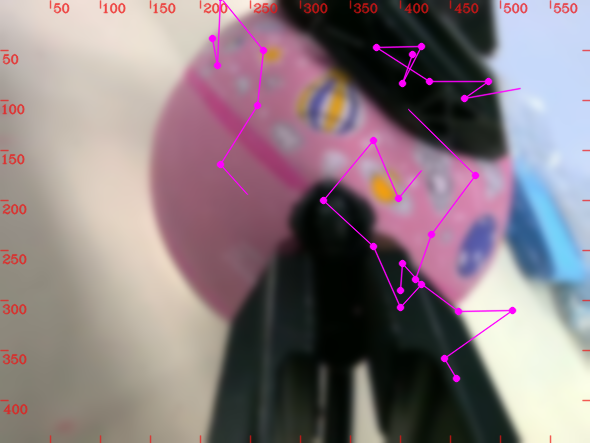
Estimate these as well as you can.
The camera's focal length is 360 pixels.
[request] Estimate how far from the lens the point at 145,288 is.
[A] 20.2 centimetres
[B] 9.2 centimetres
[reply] A
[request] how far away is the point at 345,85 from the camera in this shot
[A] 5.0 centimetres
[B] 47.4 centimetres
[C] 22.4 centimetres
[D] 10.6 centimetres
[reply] D
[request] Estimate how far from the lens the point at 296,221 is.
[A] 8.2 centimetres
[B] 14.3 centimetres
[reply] A
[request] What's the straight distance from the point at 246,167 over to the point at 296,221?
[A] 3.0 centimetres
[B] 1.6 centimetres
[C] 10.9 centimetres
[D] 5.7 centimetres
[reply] A
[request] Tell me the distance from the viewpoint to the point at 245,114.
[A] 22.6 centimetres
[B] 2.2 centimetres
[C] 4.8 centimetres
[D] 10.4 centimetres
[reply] D
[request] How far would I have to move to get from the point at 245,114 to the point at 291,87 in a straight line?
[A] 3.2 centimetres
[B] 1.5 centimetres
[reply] B
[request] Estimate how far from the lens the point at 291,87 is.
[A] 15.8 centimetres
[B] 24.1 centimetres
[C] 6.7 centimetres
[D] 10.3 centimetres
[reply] D
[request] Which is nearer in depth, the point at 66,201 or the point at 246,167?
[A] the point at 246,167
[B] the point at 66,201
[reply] A
